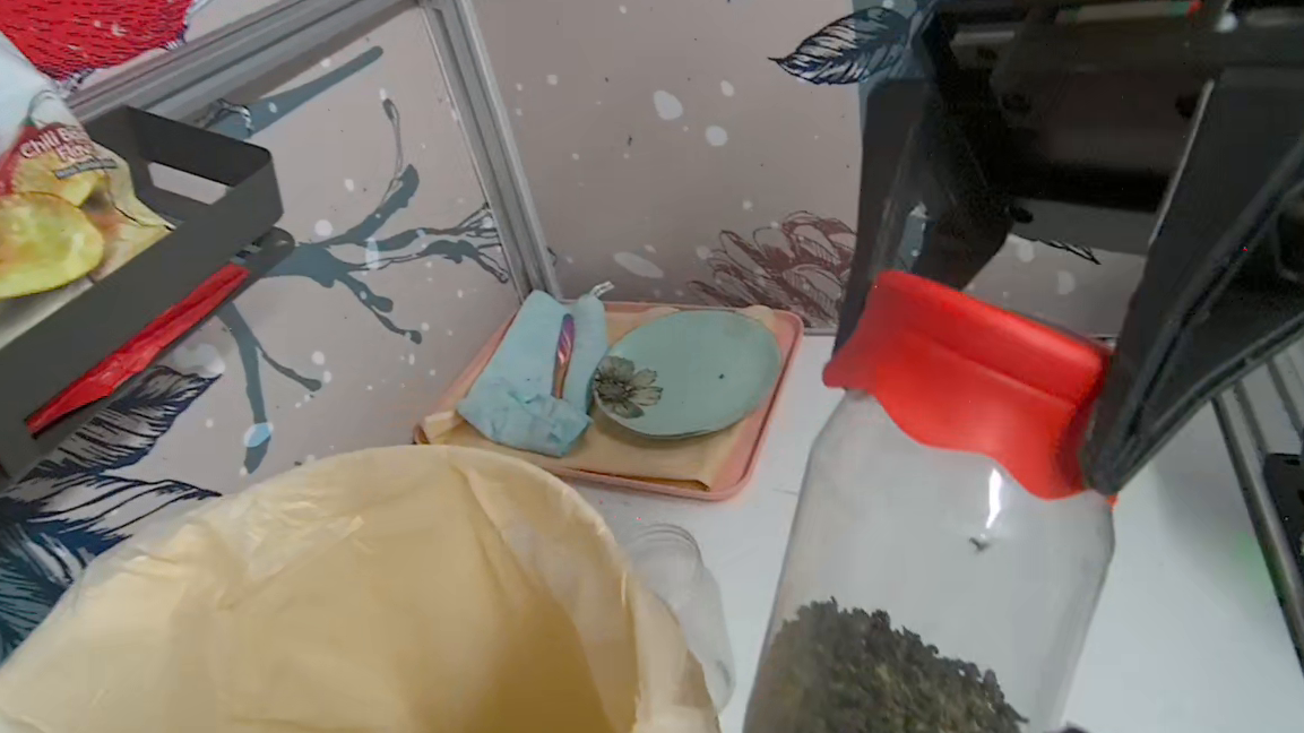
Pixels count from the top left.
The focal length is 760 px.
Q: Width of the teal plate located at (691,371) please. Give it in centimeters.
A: Roughly 20 cm
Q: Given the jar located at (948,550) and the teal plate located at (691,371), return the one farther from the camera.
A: The teal plate
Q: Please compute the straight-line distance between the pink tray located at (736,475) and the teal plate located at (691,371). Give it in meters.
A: Roughly 0.15 m
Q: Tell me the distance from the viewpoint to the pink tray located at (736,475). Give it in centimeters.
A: Roughly 69 cm
